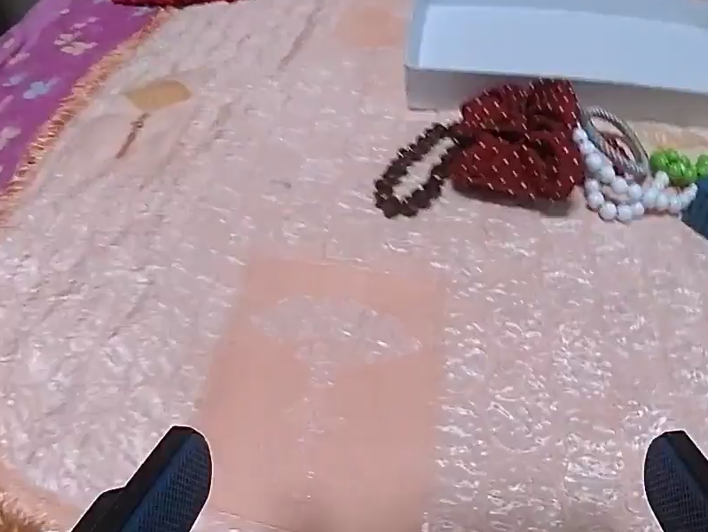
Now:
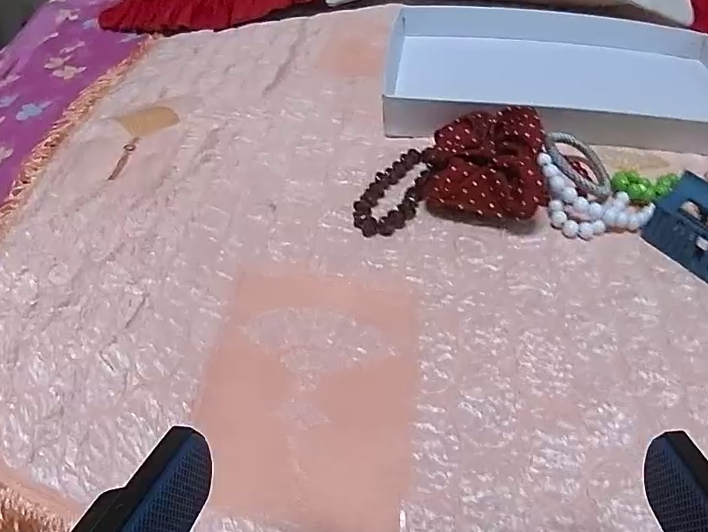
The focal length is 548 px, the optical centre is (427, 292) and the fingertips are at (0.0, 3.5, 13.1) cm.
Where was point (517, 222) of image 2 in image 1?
[551, 204]
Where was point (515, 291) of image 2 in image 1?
[549, 279]
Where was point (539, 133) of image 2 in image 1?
[574, 107]
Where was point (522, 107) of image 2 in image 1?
[555, 79]
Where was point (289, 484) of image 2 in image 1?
[302, 492]
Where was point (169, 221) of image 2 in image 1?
[176, 202]
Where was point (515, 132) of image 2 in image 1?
[547, 106]
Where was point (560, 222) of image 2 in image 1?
[597, 204]
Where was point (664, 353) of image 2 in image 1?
out of view
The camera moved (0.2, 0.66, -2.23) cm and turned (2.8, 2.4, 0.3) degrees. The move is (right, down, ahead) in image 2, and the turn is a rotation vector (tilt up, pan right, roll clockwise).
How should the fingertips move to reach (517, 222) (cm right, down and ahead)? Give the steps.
Match in image 1: (551, 204)
Lens distortion: small
Corrected for the turn = (551, 204) rotated by (-2.8, -2.4, -0.3) degrees = (526, 231)
Shift in x = 526 - 517 = 9 px, too small to triangulate
Depth by eye ≈ 32.0 cm
Right of the camera = (x - centre x) * depth / focal length = (517 - 427) * 32.0 / 548 = 5.3 cm
Down from the camera = (y - centre y) * depth / focal length = (222 - 292) * 32.0 / 548 = -4.1 cm
Offset = (right, down, depth) - fingertips = (5.3, -4.1, 32.0) - (0.0, 3.5, 13.1) = (5.3, -7.6, 18.9) cm
Would the fingertips close on that exact spot? no
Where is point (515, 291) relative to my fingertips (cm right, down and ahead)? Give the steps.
Match in image 1: (549, 279)
Lens distortion: small
Corrected for the turn = (549, 279) rotated by (-2.8, -2.4, -0.3) degrees = (525, 305)
Shift in y = 305 - 291 = 14 px
Pixels from centre = 305 - 292 = 13 px
Depth = (focal length * move down - pixels from centre * move ahead) / shift = (548 * 0.66 - 13 * (-2.23)) / 14 = (361.68 - (-28.99)) / 14 = 390.67 / 14 = 27.9 cm
Right of the camera = (x - centre x) * depth / focal length = (515 - 427) * 27.9 / 548 = 4.5 cm
Down from the camera = (y - centre y) * depth / focal length = (291 - 292) * 27.9 / 548 = -0.1 cm
Offset = (right, down, depth) - fingertips = (4.5, -0.1, 27.9) - (0.0, 3.5, 13.1) = (4.5, -3.6, 14.8) cm
Would the fingertips close on that exact spot? no
